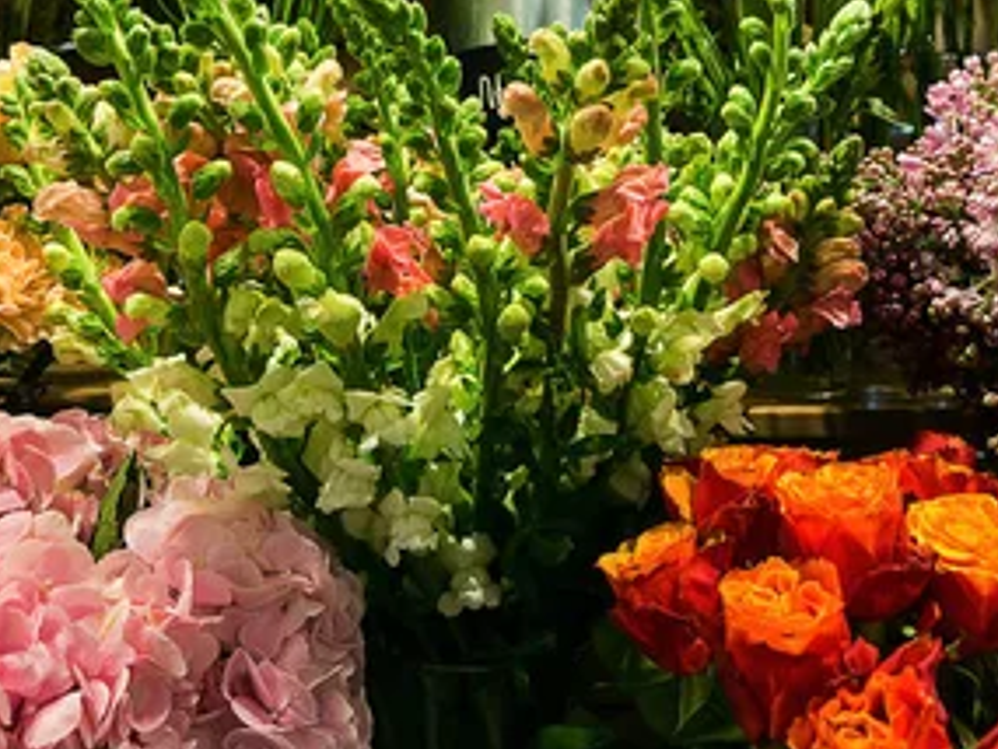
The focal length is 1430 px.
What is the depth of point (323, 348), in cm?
52.2
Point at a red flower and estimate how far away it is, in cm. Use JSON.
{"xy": [670, 596], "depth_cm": 51.9}
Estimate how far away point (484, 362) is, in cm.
52.0
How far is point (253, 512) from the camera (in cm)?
53.4
